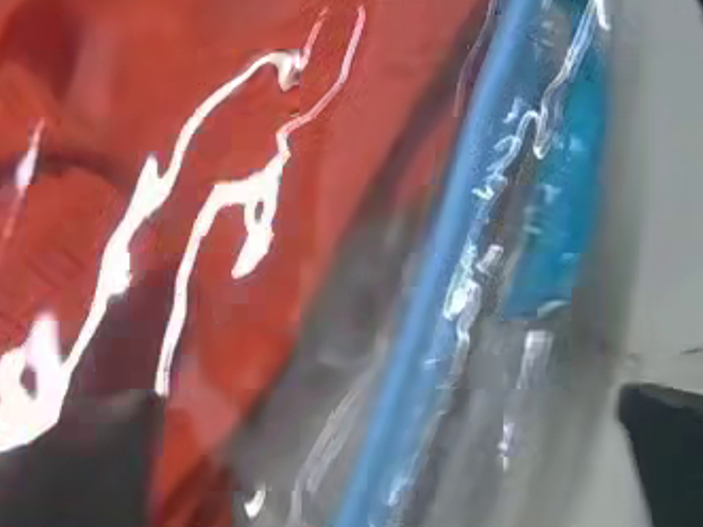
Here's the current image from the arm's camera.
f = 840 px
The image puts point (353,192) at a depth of 128 millimeters.
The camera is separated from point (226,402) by 120 millimeters.
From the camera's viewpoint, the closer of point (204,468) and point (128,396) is point (128,396).
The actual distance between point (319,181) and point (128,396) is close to 52 millimeters.
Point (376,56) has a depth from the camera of 135 millimeters.
